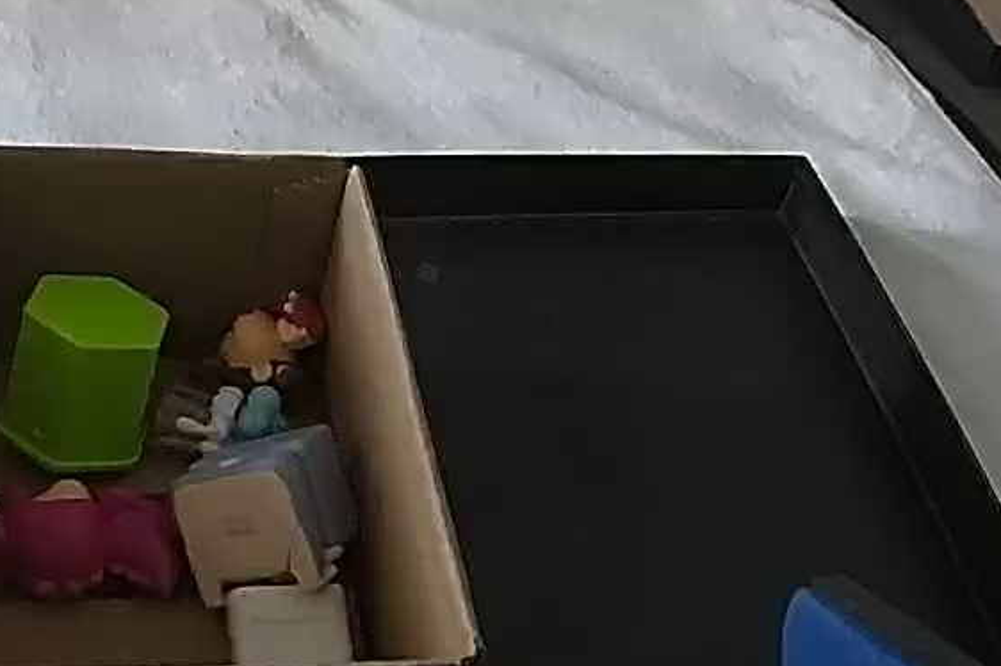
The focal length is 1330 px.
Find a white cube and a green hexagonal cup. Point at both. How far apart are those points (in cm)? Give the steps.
White cube: at (292, 625), depth ≈ 36.0 cm
Green hexagonal cup: at (82, 376), depth ≈ 39.0 cm
Gap across the image ≈ 9.3 cm
Depth gap = 39.0 - 36.0 = 3.0 cm
Straight-line distance = √(gap across the image² + depth gap²) = √(9.3² + 3.0²) = 9.8 cm
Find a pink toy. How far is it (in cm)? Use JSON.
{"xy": [82, 542], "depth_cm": 37.4}
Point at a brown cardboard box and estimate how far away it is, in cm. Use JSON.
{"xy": [426, 515], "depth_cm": 33.5}
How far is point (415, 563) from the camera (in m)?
0.340
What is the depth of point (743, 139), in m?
0.637
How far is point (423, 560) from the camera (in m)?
0.332
